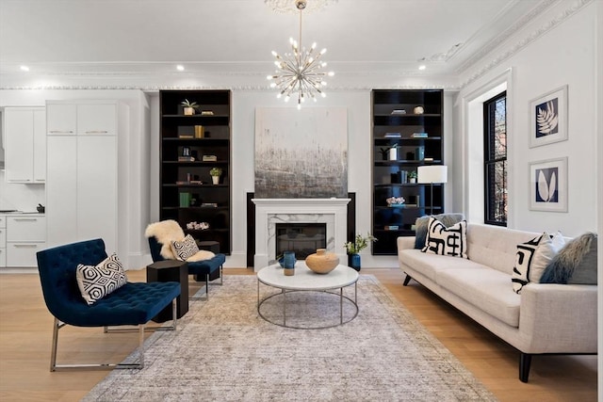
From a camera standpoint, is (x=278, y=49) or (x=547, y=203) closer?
(x=547, y=203)

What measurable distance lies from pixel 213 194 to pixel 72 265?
118 inches

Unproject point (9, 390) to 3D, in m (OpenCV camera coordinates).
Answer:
(-1.78, 1.16, 1.81)

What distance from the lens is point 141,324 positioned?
1.97 metres

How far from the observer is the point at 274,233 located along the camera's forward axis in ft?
15.7

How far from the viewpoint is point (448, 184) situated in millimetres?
5008

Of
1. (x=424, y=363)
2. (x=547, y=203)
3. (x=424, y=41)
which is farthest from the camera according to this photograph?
(x=424, y=41)

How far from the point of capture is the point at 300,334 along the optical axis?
246 centimetres

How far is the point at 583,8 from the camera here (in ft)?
8.60

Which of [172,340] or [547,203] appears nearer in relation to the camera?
[172,340]

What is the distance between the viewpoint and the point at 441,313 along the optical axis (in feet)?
9.64

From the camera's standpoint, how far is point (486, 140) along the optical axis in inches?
181

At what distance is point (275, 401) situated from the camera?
165cm

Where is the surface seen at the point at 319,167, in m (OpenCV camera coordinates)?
(0.30, -0.56, 4.84)

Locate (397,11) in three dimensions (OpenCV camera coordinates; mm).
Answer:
(1037, -2054, 3207)

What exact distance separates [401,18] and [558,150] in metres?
2.13

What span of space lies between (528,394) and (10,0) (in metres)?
5.48

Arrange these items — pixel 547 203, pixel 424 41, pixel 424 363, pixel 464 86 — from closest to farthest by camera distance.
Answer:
1. pixel 424 363
2. pixel 547 203
3. pixel 424 41
4. pixel 464 86

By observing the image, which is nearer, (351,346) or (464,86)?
(351,346)

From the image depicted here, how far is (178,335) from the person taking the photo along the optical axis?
2453 millimetres

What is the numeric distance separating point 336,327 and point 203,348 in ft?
3.66

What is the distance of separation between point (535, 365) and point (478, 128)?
3609mm

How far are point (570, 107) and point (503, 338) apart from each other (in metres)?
2.25
